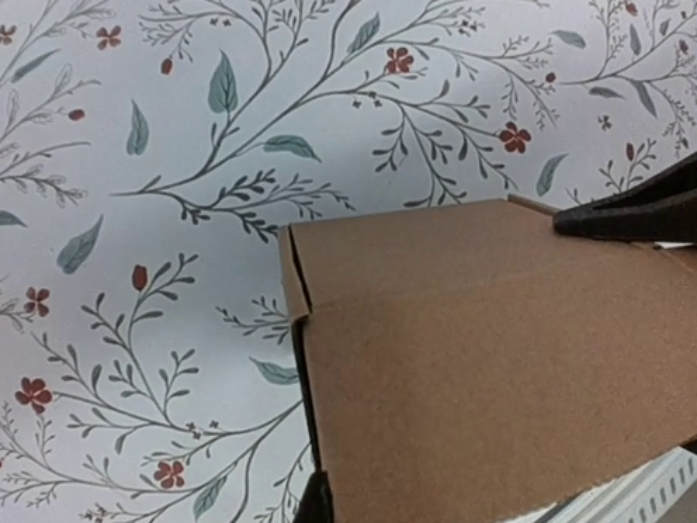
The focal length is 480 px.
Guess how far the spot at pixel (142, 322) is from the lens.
~20.4 cm.

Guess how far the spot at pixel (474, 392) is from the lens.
~8.2 cm.

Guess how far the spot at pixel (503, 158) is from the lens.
~23.9 cm.

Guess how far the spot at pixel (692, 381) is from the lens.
~7.7 cm.

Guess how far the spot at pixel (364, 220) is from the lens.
~21.1 cm.

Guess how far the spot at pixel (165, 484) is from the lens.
~20.6 cm.

